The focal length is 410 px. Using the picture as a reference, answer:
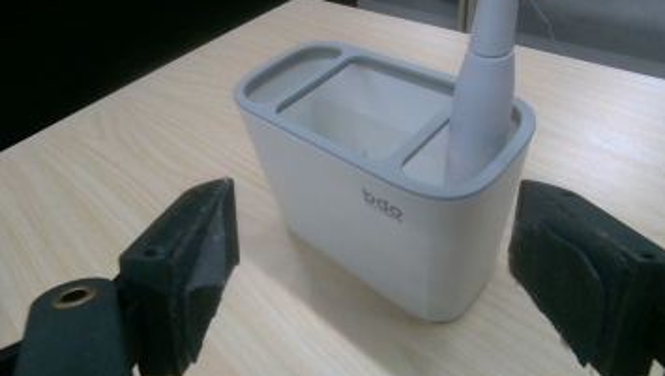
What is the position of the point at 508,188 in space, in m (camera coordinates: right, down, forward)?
(0.076, 0.000, 0.174)

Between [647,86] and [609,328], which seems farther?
[647,86]

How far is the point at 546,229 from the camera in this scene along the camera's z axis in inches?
3.28

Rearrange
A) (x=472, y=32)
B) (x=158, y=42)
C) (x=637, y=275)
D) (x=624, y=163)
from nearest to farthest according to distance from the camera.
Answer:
1. (x=637, y=275)
2. (x=472, y=32)
3. (x=624, y=163)
4. (x=158, y=42)

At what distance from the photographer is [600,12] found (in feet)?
6.54

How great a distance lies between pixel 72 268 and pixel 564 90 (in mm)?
441

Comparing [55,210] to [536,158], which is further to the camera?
[55,210]

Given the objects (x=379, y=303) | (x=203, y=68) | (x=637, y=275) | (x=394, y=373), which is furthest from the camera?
(x=203, y=68)

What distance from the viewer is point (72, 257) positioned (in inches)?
12.13

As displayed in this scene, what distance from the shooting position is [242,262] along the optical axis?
0.28m

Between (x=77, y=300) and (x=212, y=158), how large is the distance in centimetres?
31.4

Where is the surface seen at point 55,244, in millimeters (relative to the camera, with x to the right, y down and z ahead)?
(-217, 44, 320)

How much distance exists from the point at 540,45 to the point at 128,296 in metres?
2.15

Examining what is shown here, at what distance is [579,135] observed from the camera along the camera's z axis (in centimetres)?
32.9

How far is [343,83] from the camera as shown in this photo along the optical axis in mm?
250

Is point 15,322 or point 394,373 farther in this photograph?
point 15,322

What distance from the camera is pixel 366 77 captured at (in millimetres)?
245

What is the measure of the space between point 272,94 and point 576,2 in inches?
96.74

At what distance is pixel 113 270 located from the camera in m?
0.29

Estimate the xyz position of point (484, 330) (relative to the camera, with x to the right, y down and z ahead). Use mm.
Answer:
(85, 80, 229)

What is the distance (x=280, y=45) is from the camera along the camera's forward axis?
0.51 m
